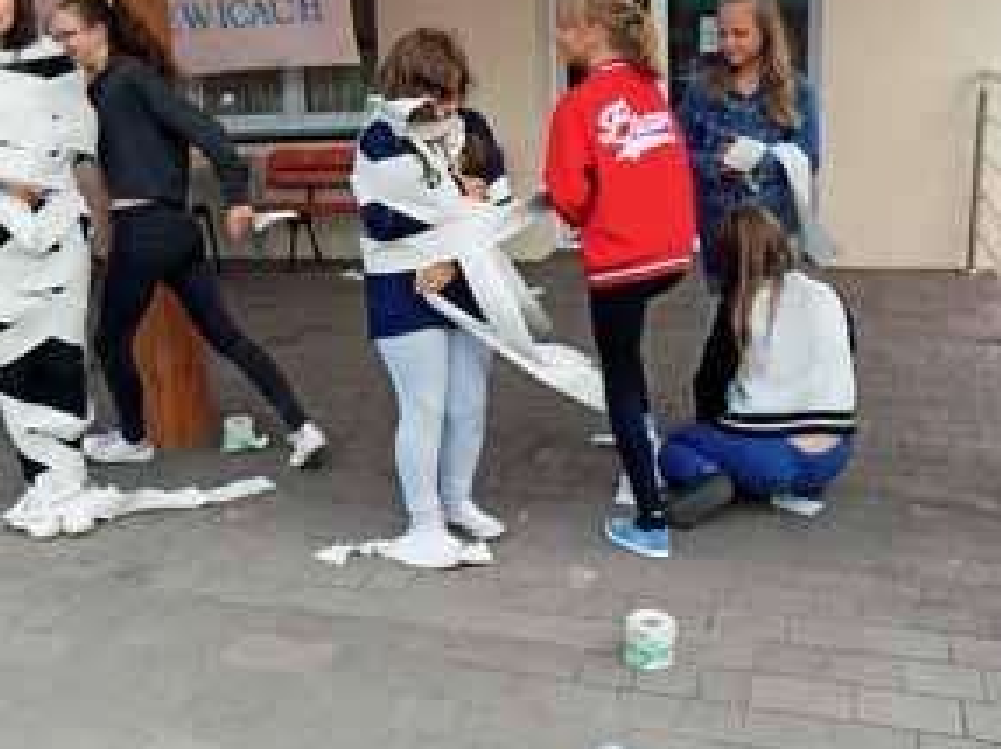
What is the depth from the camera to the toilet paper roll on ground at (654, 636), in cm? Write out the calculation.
Edges: (650, 607), (650, 672)
Real size across the line of sight ≈ 13.8 cm
Apparent size = 672 - 607 = 65 px
Focal length ≈ 1150 px
Distance = focal length × real size / apparent size = 1150 × 13.8 / 65 = 244.2 cm
